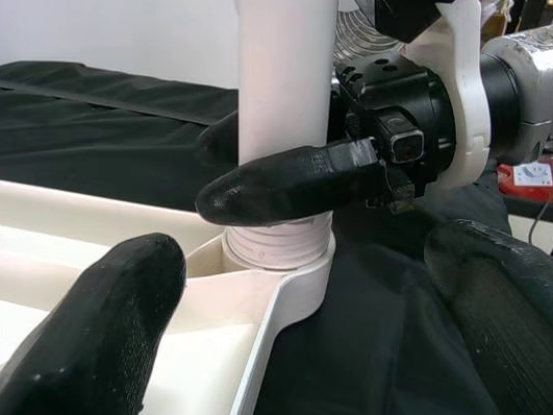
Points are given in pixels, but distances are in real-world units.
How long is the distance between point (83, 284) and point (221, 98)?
0.413 metres

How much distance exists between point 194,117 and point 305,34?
0.278 m

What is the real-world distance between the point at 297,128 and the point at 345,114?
1.40 inches

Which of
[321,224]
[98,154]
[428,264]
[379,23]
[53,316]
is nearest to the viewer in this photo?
[53,316]

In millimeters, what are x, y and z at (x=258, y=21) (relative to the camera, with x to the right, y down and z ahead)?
(-7, -69, 155)

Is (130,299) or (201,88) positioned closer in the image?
(130,299)

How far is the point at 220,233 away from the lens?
23.7 centimetres

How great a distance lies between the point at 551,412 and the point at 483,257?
0.026m

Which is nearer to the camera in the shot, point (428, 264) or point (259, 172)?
point (428, 264)

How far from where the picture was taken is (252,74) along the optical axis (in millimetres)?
165

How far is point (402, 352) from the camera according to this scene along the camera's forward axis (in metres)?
0.210

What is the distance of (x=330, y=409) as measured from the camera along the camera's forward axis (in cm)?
18.2

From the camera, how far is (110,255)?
82 millimetres

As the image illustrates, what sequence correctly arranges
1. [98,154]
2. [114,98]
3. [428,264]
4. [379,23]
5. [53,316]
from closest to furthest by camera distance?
[53,316]
[428,264]
[379,23]
[98,154]
[114,98]

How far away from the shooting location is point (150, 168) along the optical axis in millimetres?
331

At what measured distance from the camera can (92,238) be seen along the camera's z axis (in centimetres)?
24.3

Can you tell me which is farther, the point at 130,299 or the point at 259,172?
the point at 259,172

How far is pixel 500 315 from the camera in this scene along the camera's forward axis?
7.5 cm

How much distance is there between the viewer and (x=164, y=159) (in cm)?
34.4

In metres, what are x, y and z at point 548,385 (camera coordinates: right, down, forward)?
(0.040, 0.026, 0.064)

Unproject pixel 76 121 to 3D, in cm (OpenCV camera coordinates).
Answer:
(-18.8, -8.1, 39.3)

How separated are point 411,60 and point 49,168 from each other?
277mm
